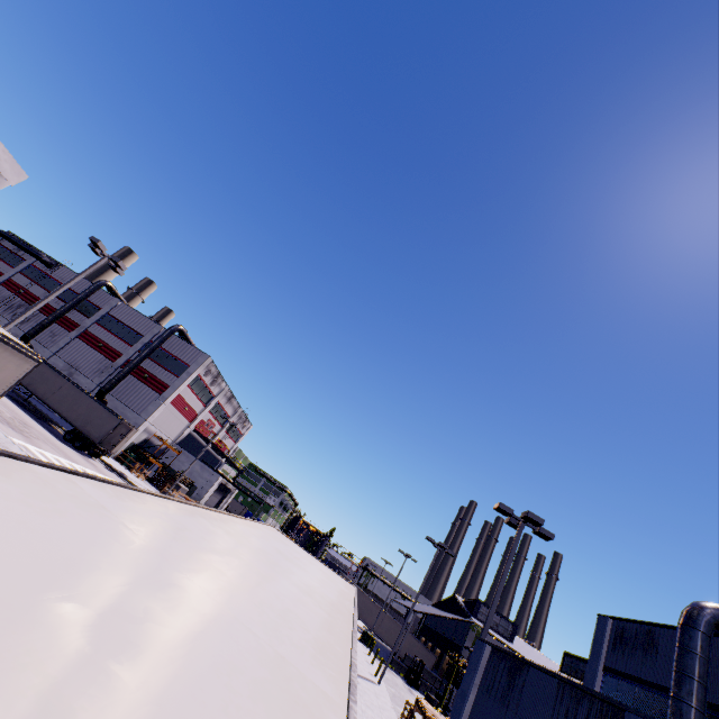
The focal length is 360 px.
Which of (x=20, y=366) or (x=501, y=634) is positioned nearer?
(x=20, y=366)

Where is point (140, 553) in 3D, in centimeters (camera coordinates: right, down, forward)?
(-140, 124, 230)

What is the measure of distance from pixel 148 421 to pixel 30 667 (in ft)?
152

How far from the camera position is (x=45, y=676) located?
104 cm

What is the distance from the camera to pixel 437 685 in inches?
1422

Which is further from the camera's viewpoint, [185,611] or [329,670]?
[329,670]

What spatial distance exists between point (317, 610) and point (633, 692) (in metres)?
21.4

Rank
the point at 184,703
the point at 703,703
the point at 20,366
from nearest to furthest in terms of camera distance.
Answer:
the point at 184,703
the point at 20,366
the point at 703,703

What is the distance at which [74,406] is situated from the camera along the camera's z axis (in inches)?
1292

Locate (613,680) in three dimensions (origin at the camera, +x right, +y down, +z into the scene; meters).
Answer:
(12.33, 15.54, 17.42)

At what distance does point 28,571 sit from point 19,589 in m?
0.15

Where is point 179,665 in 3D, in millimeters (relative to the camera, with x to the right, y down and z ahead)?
(-747, 1269, 1490)

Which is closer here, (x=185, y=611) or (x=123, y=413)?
(x=185, y=611)

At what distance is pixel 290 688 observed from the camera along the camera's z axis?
6.35ft

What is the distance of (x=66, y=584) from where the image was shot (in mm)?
1502

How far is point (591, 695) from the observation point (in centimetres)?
723

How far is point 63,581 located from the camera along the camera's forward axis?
59.4 inches

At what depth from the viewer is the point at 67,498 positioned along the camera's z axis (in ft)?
7.73

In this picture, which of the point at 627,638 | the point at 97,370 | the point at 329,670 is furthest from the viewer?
the point at 97,370

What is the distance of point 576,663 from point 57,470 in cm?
5030

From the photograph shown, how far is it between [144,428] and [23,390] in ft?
46.7

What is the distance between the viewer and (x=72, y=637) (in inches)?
49.1

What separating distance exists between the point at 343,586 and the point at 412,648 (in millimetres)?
49184
